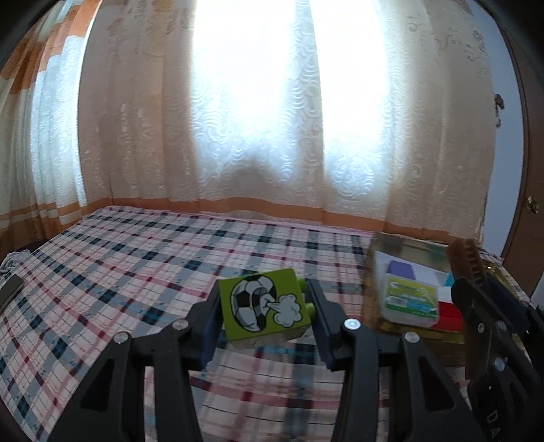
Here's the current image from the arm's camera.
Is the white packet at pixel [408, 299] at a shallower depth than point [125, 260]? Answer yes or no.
Yes

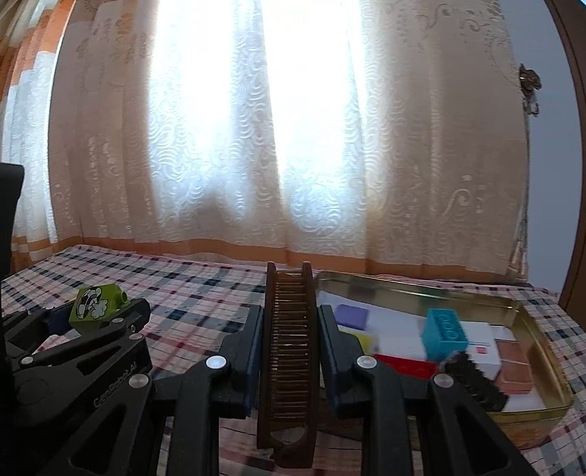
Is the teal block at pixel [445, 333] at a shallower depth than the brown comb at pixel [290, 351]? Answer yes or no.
No

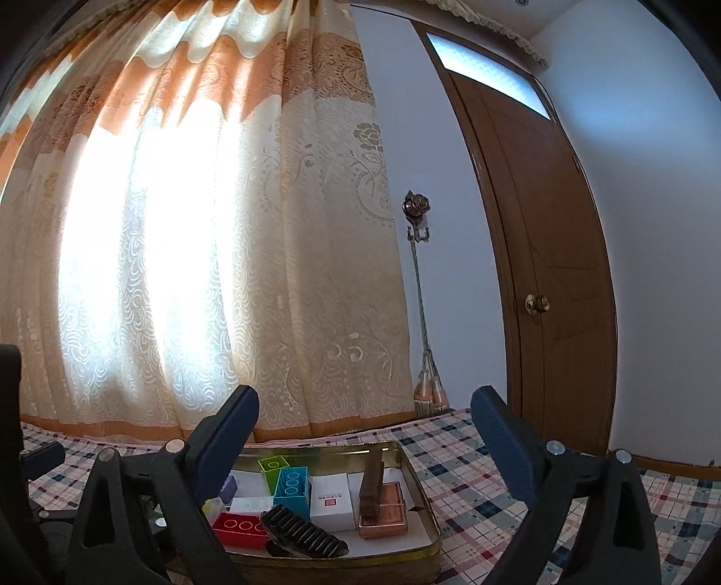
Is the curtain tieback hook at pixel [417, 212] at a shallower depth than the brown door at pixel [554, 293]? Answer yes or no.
Yes

